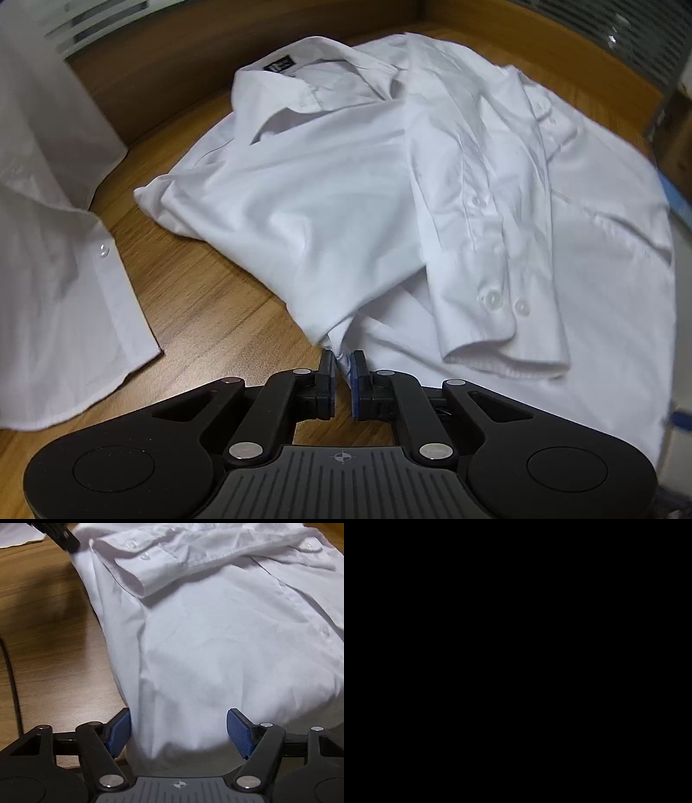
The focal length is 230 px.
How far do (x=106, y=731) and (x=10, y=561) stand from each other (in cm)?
40.0

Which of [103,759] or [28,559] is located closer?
[103,759]

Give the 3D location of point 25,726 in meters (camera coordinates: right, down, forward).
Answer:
(-0.124, 0.053, 0.164)

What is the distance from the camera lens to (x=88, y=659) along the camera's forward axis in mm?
207

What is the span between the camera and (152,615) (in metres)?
0.224

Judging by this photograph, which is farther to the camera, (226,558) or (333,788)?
(226,558)

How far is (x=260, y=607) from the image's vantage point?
0.252 metres

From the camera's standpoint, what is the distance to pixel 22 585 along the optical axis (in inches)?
10.67

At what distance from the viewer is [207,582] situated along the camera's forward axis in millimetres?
266

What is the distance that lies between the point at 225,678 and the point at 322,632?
6.03 inches

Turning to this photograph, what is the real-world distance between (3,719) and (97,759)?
6.36 inches

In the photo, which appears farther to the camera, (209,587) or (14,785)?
(209,587)

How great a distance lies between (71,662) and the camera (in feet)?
0.671

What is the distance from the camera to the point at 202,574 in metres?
0.273

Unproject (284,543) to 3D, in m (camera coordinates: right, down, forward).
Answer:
(0.199, -0.217, 0.348)

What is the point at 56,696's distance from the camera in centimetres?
18.3

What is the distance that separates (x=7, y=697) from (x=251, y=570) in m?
0.328

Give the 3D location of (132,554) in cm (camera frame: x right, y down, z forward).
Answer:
(-4.5, -11.7, 23.5)

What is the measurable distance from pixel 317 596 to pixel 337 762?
0.993 feet

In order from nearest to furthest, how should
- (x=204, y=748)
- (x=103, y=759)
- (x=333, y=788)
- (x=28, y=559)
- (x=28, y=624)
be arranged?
(x=333, y=788) → (x=103, y=759) → (x=204, y=748) → (x=28, y=624) → (x=28, y=559)

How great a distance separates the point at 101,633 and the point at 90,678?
0.052m

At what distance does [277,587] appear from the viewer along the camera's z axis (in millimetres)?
277

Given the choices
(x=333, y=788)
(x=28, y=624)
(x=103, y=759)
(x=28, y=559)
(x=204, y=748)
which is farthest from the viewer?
(x=28, y=559)
